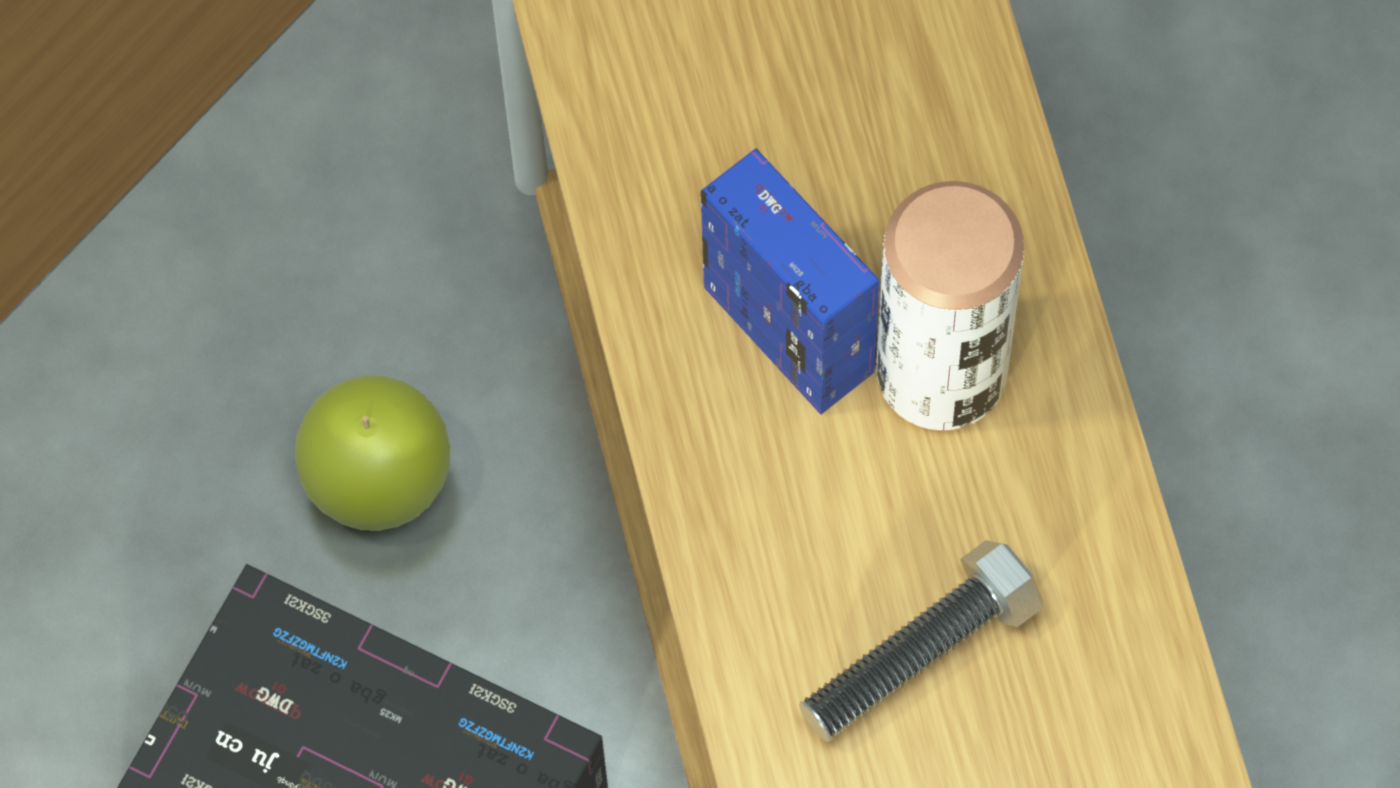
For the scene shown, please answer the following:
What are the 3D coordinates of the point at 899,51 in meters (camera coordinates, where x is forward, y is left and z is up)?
(1.846, -0.083, 0.143)

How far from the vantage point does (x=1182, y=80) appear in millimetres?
2058

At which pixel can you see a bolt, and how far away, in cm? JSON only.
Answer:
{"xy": [928, 637], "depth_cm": 172.4}

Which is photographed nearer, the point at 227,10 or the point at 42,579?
the point at 42,579

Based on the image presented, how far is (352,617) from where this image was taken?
1.865 metres

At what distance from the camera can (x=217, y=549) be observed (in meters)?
1.979

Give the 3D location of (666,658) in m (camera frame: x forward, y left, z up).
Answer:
(1.949, 0.015, -0.117)

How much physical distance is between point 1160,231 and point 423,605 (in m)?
0.380

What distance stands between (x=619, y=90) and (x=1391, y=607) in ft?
1.389

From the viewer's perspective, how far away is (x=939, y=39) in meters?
1.847

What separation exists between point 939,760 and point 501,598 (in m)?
0.304

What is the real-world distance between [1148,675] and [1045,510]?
8.0 cm

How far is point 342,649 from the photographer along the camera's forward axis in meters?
1.859

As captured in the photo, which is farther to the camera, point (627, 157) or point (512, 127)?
point (512, 127)

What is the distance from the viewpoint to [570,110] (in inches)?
72.35

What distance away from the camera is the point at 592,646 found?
1959 millimetres

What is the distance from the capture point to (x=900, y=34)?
184.9 centimetres
